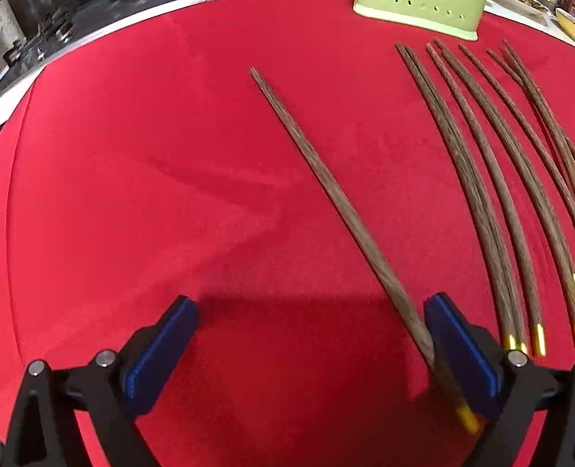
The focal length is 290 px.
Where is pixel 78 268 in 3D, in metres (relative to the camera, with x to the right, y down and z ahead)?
(-0.123, 0.022, 0.134)

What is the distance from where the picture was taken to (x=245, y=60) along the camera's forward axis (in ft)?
0.639

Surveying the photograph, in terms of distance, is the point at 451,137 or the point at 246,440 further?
the point at 451,137

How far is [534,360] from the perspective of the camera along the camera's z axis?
0.091 meters

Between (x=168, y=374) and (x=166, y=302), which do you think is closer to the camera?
(x=168, y=374)

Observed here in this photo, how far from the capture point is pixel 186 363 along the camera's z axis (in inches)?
4.39

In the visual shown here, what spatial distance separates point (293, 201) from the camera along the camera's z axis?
0.139 m

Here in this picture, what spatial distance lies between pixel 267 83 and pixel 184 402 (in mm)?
195

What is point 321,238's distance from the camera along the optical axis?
130 mm

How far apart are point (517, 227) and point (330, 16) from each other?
0.255 metres

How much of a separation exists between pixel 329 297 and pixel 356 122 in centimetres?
10.4

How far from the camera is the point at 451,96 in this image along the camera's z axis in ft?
0.540

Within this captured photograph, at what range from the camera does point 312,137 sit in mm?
155

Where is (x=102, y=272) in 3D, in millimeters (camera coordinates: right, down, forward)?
(-102, 22, 132)

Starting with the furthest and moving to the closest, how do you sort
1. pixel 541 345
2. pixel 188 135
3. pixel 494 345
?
pixel 188 135, pixel 541 345, pixel 494 345

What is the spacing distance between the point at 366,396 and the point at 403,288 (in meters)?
0.050

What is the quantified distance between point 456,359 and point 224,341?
0.092m

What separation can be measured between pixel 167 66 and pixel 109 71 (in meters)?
0.086

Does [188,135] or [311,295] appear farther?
[188,135]

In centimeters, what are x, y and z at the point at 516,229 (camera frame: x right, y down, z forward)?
(12.1, -0.1, 11.6)

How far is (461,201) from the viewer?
131 mm

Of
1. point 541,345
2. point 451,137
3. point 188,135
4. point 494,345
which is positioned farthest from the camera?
point 188,135

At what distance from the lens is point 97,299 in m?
0.126
